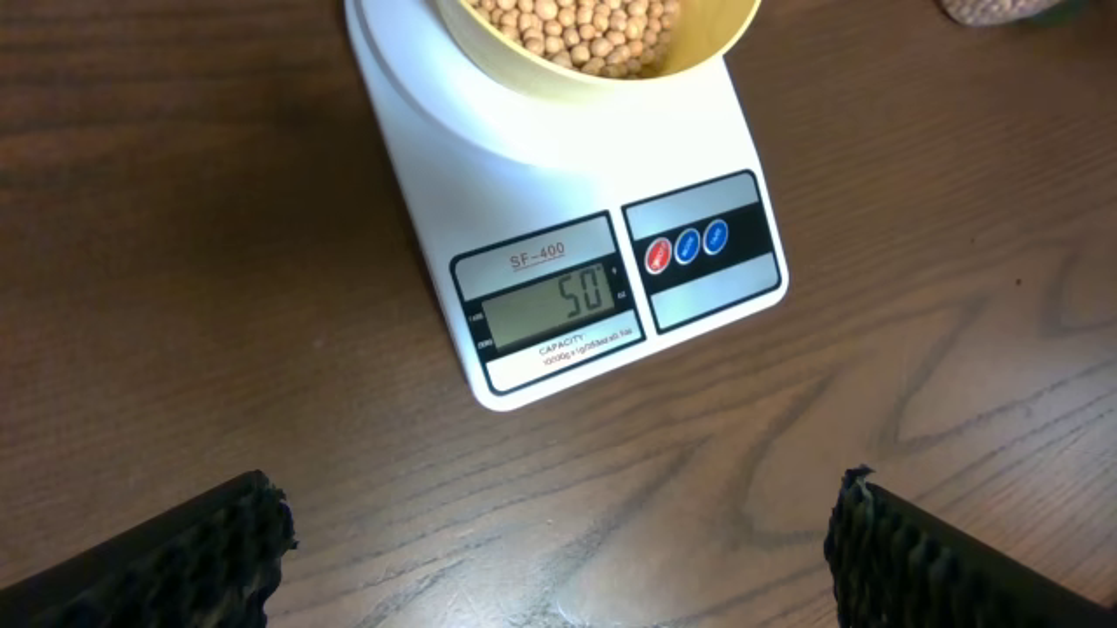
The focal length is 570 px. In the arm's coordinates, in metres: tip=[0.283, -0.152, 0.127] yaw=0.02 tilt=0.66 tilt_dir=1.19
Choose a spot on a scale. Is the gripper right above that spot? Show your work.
Scale: at (590, 208)
Spot straight below the gripper: (460, 448)
Gap right in the image ≈ 0.045 m
Gap up in the image ≈ 0.094 m
Image right, in the arm's axes = (cos(yaw), sin(yaw)) = (cos(0.02), sin(0.02)) = (1.000, 0.020)
Image up, in the arm's axes = (-sin(yaw), cos(yaw)) = (-0.020, 1.000)
Move = gap right × image right + gap up × image up = 0.045 × (1.000, 0.020) + 0.094 × (-0.020, 1.000) = (0.043, 0.095) m
Target = tip + move = (0.283, -0.152) + (0.043, 0.095) = (0.326, -0.057) m
Distance to move = √(0.043² + 0.095²) = 0.104 m
Lined up (within 0.02 m)? 0.104 ≥ 0.02, so no
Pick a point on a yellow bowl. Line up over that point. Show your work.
Yellow bowl: at (700, 28)
Spot straight below the gripper: (460, 448)
Gap right in the image ≈ 0.073 m
Gap up in the image ≈ 0.154 m
Image right, in the arm's axes = (cos(yaw), sin(yaw)) = (cos(0.02), sin(0.02)) = (1.000, 0.020)
Image up, in the arm's axes = (-sin(yaw), cos(yaw)) = (-0.020, 1.000)
Move = gap right × image right + gap up × image up = 0.073 × (1.000, 0.020) + 0.154 × (-0.020, 1.000) = (0.070, 0.155) m
Target = tip + move = (0.283, -0.152) + (0.070, 0.155) = (0.353, 0.003) m
Distance to move = √(0.070² + 0.155²) = 0.170 m
Lined up before moving (within 0.02 m)? 0.170 ≥ 0.02, so no
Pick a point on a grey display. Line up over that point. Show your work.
Grey display: at (564, 299)
Spot straight below the gripper: (460, 448)
Gap right in the image ≈ 0.035 m
Gap up in the image ≈ 0.058 m
Image right, in the arm's axes = (cos(yaw), sin(yaw)) = (cos(0.02), sin(0.02)) = (1.000, 0.020)
Image up, in the arm's axes = (-sin(yaw), cos(yaw)) = (-0.020, 1.000)
Move = gap right × image right + gap up × image up = 0.035 × (1.000, 0.020) + 0.058 × (-0.020, 1.000) = (0.034, 0.059) m
Target = tip + move = (0.283, -0.152) + (0.034, 0.059) = (0.317, -0.093) m
Distance to move = √(0.034² + 0.059²) = 0.068 m
Lined up before moving (within 0.02 m)? 0.068 ≥ 0.02, so no
